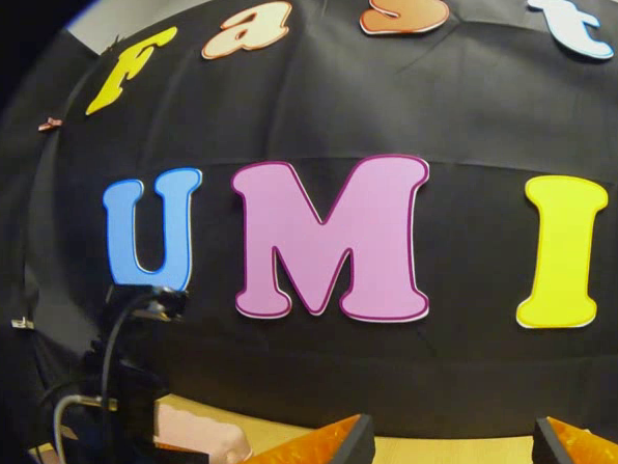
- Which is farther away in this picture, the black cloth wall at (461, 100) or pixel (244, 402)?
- Pixel (244, 402)
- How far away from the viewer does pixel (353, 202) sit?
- 56 centimetres
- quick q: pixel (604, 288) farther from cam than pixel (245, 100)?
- No
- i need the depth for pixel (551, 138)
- 47 centimetres
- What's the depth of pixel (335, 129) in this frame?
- 60 centimetres
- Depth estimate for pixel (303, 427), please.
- 63 centimetres
